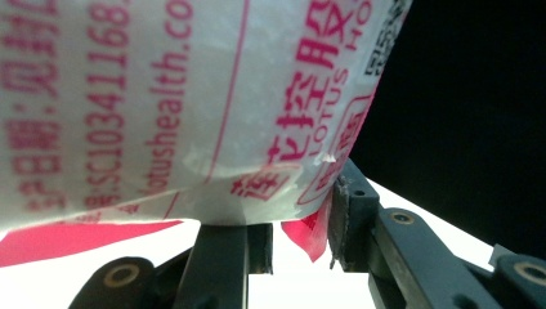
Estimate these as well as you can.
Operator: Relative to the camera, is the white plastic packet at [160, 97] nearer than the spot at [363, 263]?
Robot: yes
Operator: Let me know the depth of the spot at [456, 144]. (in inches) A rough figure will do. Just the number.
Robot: 10
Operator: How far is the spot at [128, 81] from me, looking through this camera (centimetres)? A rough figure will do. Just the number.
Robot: 4
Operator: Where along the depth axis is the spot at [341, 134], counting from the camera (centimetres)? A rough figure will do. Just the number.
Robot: 6
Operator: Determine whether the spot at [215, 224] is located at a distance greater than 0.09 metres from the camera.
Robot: no
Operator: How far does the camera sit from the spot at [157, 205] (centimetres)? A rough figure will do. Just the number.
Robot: 6
